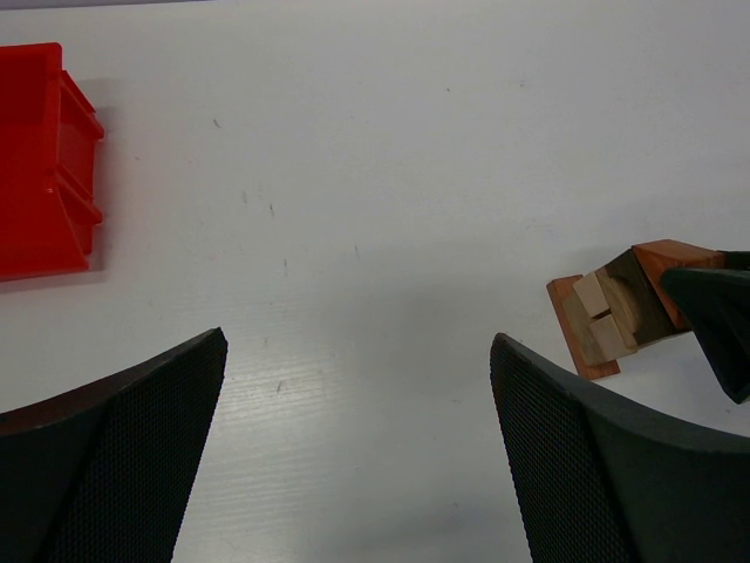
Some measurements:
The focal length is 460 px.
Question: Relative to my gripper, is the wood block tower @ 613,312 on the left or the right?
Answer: Right for the wood block tower @ 613,312.

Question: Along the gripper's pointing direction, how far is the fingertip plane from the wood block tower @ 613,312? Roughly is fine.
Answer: I'd say 11cm.

